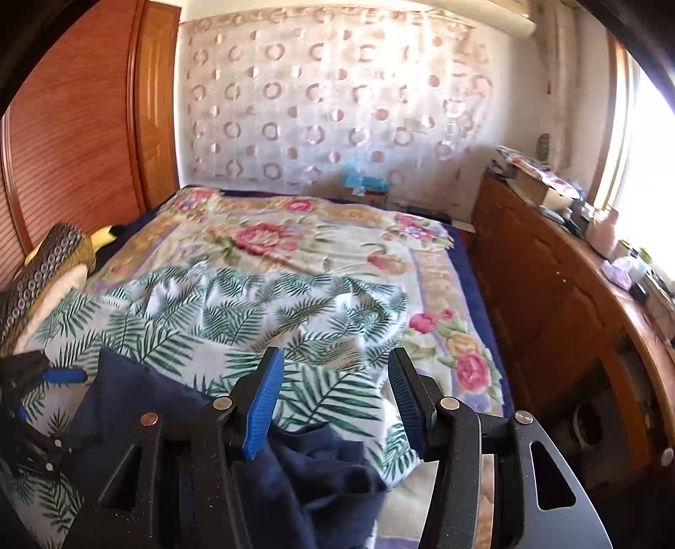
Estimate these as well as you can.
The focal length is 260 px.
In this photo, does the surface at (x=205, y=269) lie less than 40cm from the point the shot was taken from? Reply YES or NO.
NO

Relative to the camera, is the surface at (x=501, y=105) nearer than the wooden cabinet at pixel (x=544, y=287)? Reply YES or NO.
NO

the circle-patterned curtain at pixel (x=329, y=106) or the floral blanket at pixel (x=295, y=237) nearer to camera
floral blanket

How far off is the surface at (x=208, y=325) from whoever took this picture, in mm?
609

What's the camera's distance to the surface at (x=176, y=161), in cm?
173.3

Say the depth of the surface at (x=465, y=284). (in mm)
914

